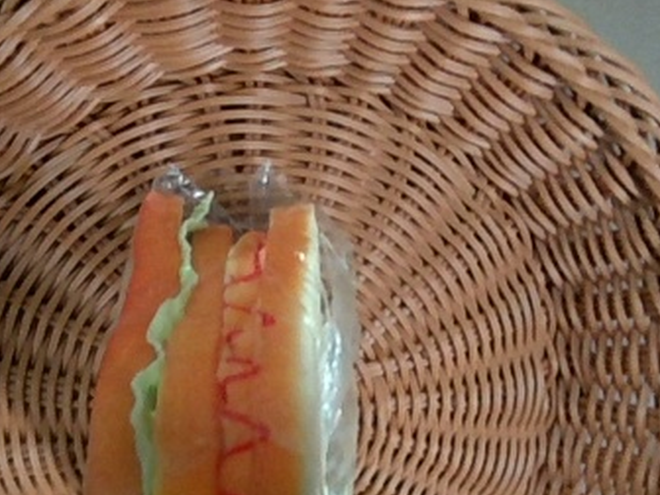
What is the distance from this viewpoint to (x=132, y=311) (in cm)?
18.0

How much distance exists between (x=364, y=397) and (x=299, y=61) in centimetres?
11.1

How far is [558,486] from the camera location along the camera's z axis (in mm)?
275

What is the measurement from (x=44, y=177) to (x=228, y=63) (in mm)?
66

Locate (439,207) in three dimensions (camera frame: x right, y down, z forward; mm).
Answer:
(35, -13, 255)

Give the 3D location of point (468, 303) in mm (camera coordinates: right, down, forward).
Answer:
(46, 19, 261)

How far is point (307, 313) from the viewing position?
18.2 cm

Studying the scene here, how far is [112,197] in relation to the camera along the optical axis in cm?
23.0

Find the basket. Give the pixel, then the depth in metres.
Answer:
(552, 195), 0.250 metres

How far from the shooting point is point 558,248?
262 millimetres

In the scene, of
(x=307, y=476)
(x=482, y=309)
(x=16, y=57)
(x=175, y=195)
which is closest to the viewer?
(x=307, y=476)

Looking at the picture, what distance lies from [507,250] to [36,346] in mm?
158

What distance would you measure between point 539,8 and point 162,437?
149 mm

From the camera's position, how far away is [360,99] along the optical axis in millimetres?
249

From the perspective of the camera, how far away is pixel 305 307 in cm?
18.3

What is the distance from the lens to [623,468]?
26.0cm

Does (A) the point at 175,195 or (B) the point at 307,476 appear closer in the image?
(B) the point at 307,476

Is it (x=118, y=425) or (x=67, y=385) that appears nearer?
(x=118, y=425)

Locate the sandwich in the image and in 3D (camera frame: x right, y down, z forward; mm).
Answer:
(217, 393), at (-23, 30, 155)
